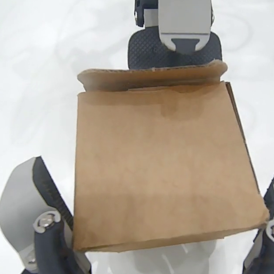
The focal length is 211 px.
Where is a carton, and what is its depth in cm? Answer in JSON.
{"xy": [161, 161], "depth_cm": 9.5}
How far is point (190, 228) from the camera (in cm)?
8.4
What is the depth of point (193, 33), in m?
0.089
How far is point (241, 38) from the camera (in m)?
0.249
